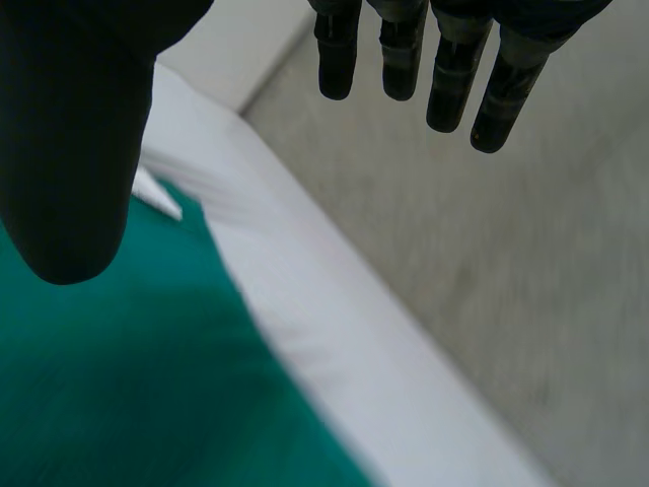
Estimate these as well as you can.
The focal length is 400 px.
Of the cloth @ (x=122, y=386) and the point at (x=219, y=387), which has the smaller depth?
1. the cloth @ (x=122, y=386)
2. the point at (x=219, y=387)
1
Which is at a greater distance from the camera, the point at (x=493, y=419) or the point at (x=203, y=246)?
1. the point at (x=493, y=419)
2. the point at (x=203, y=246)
1
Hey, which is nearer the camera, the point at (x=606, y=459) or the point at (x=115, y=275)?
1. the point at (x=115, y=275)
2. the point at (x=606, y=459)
1
